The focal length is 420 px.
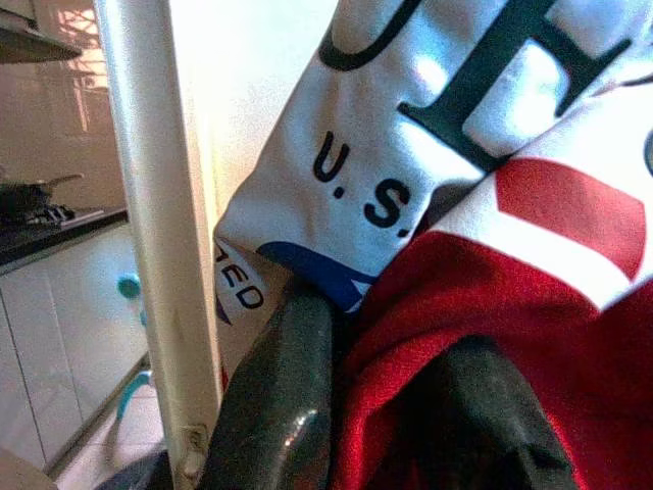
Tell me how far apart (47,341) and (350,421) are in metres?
1.087

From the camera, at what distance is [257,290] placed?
0.094 meters

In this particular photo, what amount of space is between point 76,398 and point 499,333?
117.9 cm

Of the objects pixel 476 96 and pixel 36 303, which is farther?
pixel 36 303

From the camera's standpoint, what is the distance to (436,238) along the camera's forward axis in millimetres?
63

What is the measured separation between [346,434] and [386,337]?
15mm

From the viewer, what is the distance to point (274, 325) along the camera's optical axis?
70 mm

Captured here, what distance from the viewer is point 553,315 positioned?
0.059 m

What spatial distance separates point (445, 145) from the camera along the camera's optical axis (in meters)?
0.063

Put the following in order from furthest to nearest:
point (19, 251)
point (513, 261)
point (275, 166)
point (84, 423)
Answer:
point (84, 423) > point (19, 251) > point (275, 166) > point (513, 261)

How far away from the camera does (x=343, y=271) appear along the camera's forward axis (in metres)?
0.072

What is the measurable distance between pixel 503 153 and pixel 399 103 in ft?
0.057

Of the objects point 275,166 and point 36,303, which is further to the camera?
point 36,303

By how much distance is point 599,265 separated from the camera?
5.8 centimetres

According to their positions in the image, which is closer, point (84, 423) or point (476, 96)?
point (476, 96)

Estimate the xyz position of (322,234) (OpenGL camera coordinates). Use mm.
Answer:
(-1, 2, -73)

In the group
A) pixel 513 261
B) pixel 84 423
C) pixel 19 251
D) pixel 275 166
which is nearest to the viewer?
pixel 513 261

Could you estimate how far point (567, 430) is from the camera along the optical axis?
0.081 m

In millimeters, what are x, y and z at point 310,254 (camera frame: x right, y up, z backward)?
(-4, -1, -76)

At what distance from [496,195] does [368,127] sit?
0.87 inches

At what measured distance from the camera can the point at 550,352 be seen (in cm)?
7.7

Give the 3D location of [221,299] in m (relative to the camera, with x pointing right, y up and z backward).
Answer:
(-0.027, -0.013, -0.102)

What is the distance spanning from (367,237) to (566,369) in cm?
4.8
